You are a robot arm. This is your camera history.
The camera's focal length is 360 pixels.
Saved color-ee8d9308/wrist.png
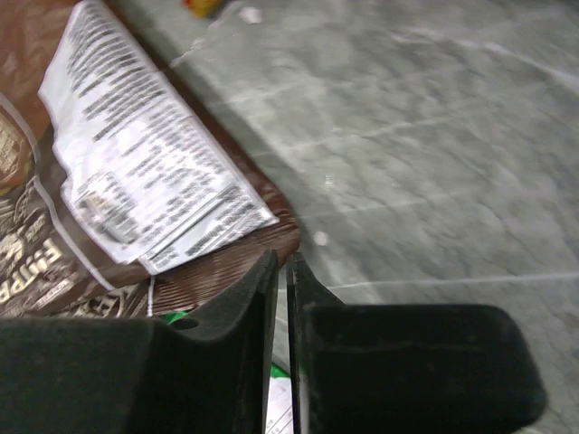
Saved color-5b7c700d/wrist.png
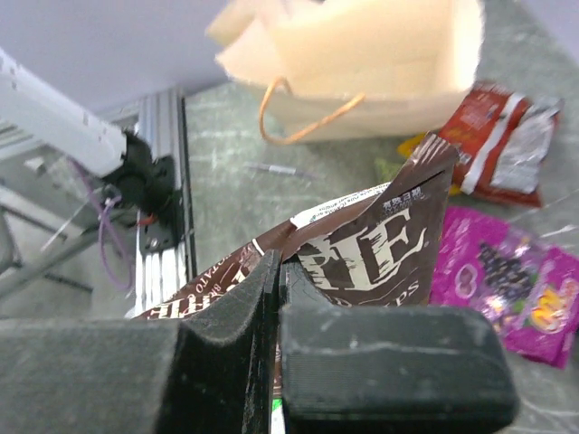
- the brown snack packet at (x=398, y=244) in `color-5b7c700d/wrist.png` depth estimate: 16.0 cm
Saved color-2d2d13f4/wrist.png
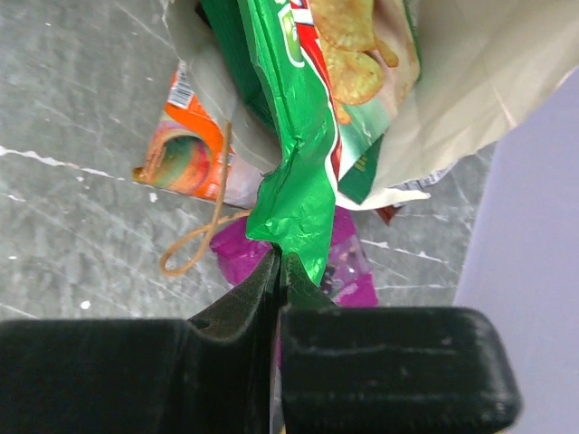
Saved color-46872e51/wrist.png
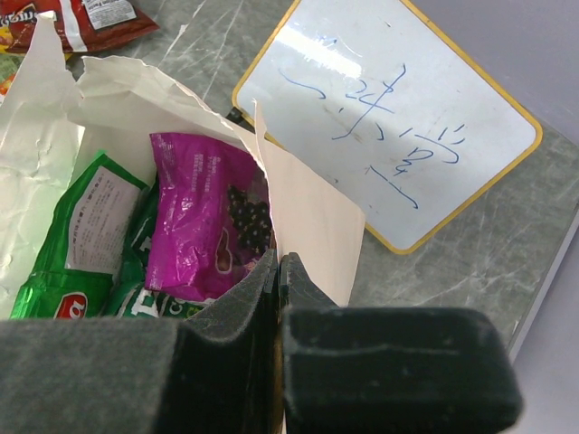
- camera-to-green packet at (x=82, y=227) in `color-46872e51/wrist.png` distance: 24.6 cm
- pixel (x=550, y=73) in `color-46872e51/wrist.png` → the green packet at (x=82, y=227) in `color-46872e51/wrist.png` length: 55.1 cm
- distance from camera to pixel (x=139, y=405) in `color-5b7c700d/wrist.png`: 2.9 cm
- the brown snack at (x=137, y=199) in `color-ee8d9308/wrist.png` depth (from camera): 16.2 cm
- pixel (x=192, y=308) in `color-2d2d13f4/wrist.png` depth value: 35.9 cm
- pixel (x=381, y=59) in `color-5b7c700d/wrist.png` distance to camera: 53.9 cm
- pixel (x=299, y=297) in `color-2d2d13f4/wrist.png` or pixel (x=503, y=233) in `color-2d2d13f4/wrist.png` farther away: pixel (x=503, y=233) in `color-2d2d13f4/wrist.png`
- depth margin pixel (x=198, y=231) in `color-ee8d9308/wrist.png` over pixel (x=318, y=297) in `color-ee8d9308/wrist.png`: 7.3 cm
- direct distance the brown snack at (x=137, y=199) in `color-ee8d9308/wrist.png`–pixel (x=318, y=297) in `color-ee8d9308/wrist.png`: 10.9 cm
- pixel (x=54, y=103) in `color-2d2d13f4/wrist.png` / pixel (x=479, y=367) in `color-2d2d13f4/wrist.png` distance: 34.8 cm
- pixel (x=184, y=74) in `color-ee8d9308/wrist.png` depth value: 18.3 cm
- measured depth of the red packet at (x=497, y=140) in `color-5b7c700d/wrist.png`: 52.6 cm
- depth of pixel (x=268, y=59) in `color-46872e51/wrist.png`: 41.5 cm
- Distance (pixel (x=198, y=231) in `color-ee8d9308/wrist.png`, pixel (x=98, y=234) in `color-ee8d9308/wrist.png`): 4.8 cm
